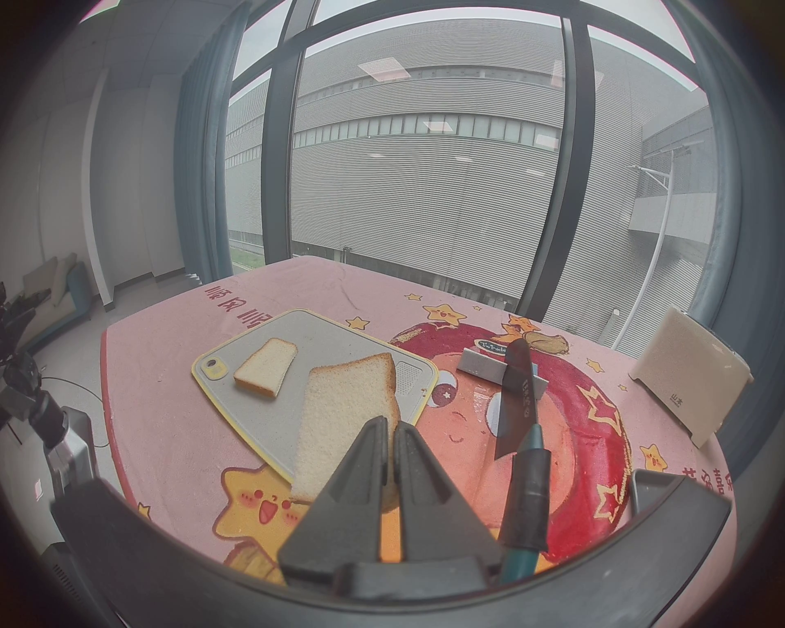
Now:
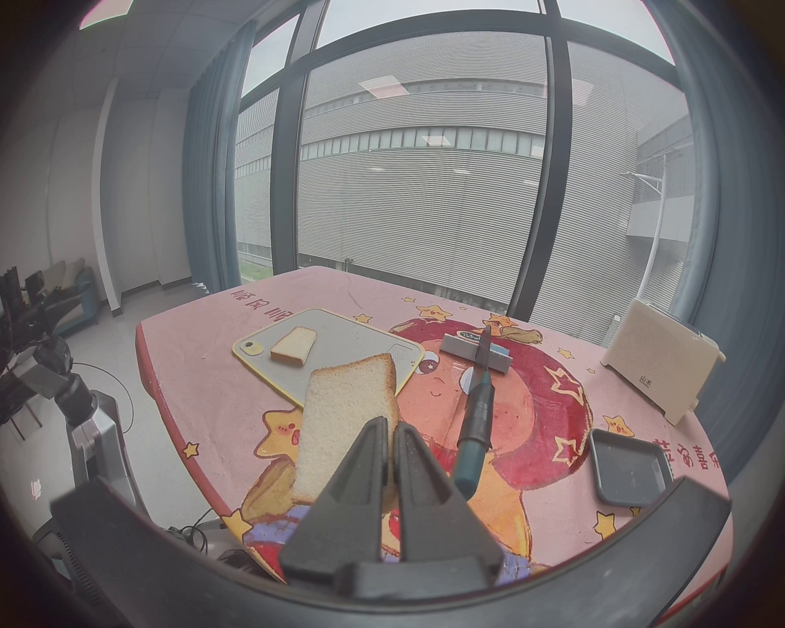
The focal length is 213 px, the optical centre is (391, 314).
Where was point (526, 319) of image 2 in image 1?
[541, 318]
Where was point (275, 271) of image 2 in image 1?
[266, 260]
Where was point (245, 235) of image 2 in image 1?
[241, 224]
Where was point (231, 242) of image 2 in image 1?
[222, 231]
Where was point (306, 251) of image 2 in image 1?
[301, 239]
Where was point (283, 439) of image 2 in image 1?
[247, 514]
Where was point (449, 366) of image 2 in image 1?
[470, 392]
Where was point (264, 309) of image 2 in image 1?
[238, 311]
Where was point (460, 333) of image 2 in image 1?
[478, 342]
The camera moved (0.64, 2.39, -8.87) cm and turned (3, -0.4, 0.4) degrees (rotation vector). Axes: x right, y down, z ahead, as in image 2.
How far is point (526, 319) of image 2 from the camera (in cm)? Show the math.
In image 1: (541, 318)
Lens distortion: too large to triangulate
Depth by eye ≈ 72.3 cm
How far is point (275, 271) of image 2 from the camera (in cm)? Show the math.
In image 1: (266, 260)
Lens distortion: too large to triangulate
Depth by eye ≈ 135.9 cm
